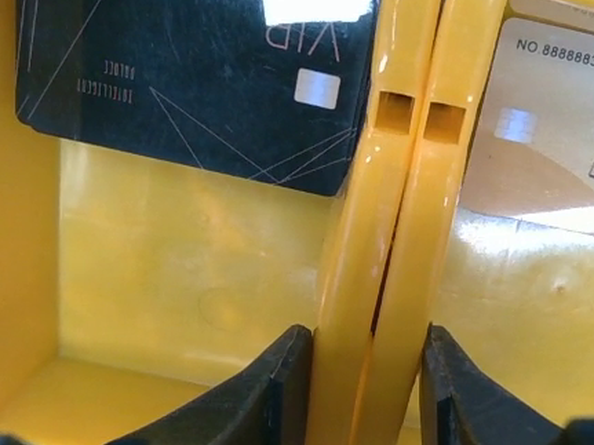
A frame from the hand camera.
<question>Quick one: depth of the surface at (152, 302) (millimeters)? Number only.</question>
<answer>215</answer>
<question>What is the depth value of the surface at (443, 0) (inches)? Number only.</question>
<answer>4.5</answer>
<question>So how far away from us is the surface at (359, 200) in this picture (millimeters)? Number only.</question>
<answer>122</answer>
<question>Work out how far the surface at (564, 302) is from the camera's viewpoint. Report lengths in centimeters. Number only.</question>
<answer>19.0</answer>
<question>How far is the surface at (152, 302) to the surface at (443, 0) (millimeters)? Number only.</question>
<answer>145</answer>
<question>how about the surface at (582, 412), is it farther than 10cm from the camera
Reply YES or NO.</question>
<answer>YES</answer>
